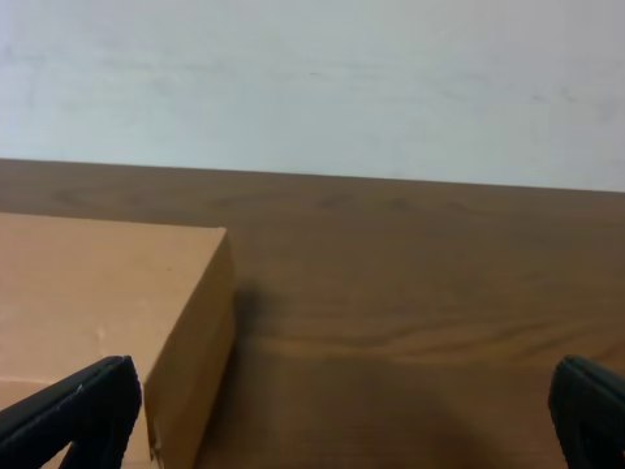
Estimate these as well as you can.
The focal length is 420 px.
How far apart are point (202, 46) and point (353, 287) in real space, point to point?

approx. 37 cm

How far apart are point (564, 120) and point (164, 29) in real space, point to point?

approx. 54 cm

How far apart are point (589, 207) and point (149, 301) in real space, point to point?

approx. 58 cm

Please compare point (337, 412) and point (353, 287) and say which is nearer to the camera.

point (337, 412)

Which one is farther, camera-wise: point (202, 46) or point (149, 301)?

point (202, 46)

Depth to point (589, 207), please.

approx. 56 cm

